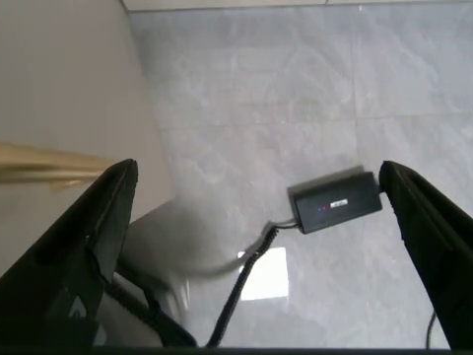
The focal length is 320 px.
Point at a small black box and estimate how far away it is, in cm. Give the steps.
Pixel: (344, 198)
Opposite edges: (330, 182), (342, 221)
Size in the image = √((342 − 330)² + (221 − 182)²) = 41 px
Physical size ≈ 9.7 cm
Depth = focal length × physical size ÷ size in the image = 320 × 9.7 ÷ 41 = 75.7 cm
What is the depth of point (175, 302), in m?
0.787
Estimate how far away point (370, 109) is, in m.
0.813
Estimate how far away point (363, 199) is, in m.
0.759
